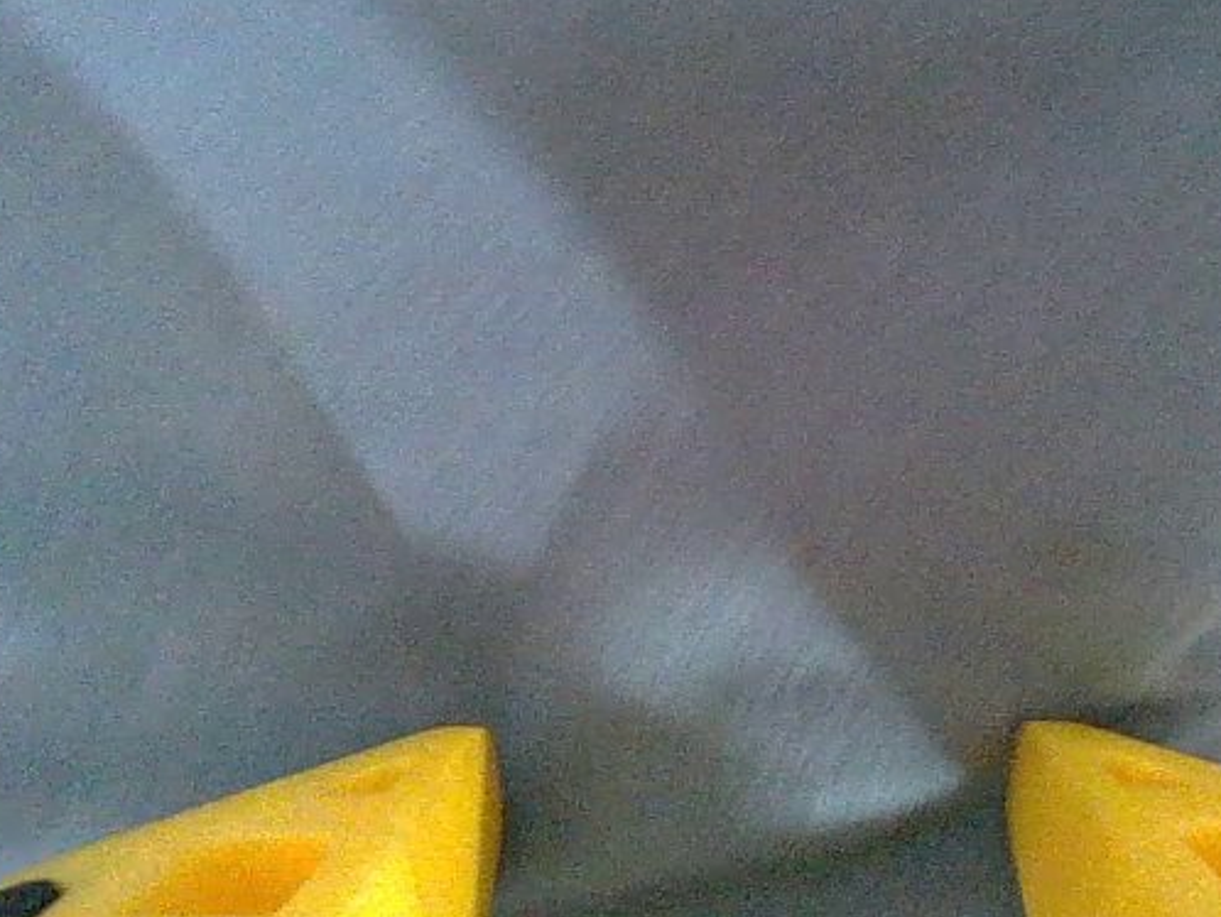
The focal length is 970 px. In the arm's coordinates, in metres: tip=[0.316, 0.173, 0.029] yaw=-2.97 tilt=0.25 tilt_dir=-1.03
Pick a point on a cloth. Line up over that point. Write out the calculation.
Cloth: at (717, 312)
Going straight down, the gripper lands at: (753, 767)
Offset right in the image ≈ -0.003 m
Offset up in the image ≈ 0.044 m
Image right, in the arm's axes = (cos(yaw), sin(yaw)) = (cos(-2.97), sin(-2.97)) = (-0.985, -0.171)
Image up, in the arm's axes = (-sin(yaw), cos(yaw)) = (0.171, -0.985)
Move = offset right * image right + offset up * image up = -0.003 * (-0.985, -0.171) + 0.044 * (0.171, -0.985) = (0.010, -0.043) m
Goal = tip + move = (0.316, 0.173) + (0.010, -0.043) = (0.326, 0.130) m
Distance to move = sqrt(0.010^2 + (-0.043)^2) = 0.044 m
Lined up to begin with (within 0.02 m)? 0.044 >= 0.02, so no
